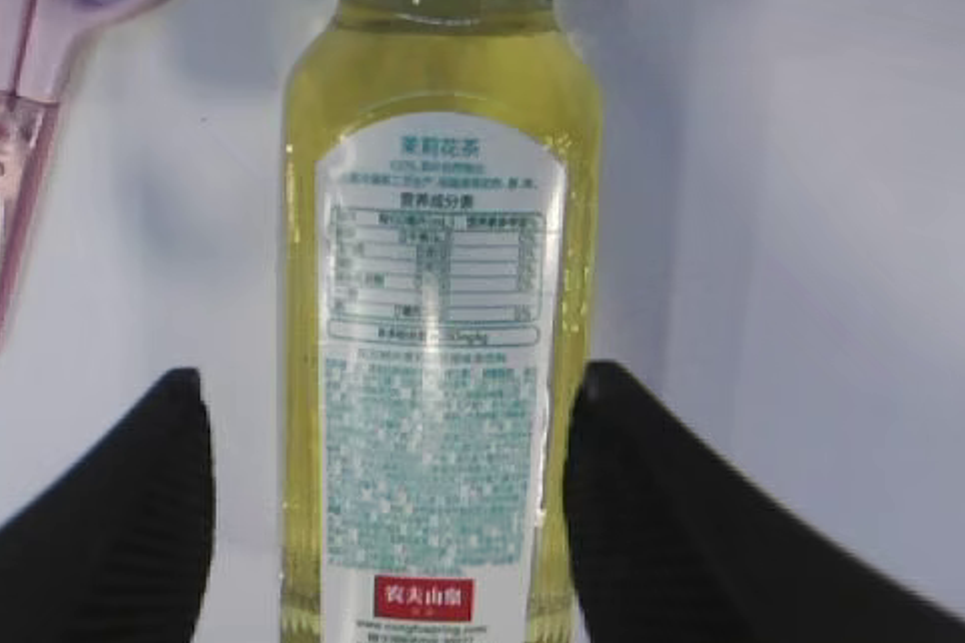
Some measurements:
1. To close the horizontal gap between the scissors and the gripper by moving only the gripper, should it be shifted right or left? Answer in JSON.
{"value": "left"}
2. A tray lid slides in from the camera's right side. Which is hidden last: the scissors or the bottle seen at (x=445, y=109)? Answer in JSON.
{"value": "the scissors"}
